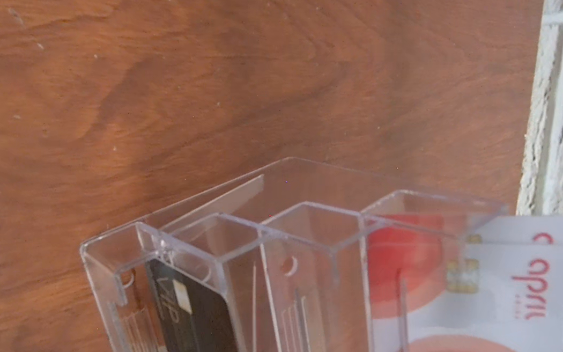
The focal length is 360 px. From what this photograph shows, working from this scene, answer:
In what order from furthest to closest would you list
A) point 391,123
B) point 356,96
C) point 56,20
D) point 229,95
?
point 391,123
point 356,96
point 229,95
point 56,20

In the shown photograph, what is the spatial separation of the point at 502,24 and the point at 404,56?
0.421ft

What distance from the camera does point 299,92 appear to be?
18.3 cm

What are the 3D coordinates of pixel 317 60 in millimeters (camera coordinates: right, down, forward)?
(17, -55, 187)

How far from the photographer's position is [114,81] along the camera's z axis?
5.06 inches

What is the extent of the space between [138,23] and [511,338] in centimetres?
16.2

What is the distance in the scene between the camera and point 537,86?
35.7 centimetres

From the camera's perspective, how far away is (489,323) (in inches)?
4.71

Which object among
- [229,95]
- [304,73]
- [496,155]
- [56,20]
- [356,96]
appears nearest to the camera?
[56,20]

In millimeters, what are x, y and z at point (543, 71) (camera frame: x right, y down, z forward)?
(241, -91, 352)

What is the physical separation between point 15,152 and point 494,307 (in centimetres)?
16.1

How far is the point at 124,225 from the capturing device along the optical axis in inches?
5.45

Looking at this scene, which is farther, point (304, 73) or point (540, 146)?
point (540, 146)

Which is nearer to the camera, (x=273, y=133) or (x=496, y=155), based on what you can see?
(x=273, y=133)

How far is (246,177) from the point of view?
171 millimetres

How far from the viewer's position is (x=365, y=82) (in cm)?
21.2

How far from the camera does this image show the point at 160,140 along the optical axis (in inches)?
5.60

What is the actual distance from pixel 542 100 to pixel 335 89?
266 millimetres

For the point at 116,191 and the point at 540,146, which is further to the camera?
the point at 540,146

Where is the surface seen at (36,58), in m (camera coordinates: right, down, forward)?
(-0.081, -0.036, 0.113)

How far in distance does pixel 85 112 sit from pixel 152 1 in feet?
0.152

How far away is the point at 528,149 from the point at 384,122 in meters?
0.226

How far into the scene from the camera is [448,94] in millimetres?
268
